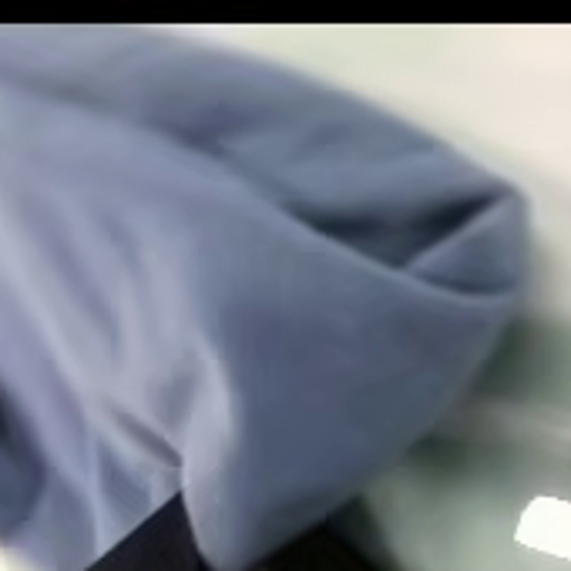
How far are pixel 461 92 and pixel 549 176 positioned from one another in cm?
1.9

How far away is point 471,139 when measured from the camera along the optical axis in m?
0.12

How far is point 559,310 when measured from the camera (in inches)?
4.87

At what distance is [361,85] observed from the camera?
137 mm

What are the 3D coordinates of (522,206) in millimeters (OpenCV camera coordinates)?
(36, -12, 122)

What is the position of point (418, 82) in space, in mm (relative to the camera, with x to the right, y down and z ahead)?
(21, -32, 128)

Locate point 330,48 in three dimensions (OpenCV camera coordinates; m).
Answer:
(0.008, -0.041, 0.139)

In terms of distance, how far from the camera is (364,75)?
0.14 meters

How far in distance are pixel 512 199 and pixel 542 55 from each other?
0.85 inches

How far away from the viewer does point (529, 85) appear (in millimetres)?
115

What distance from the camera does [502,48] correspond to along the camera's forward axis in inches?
4.58

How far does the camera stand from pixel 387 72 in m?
0.13

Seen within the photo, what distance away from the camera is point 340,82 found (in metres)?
0.14

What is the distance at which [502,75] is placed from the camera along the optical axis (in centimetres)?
11.7
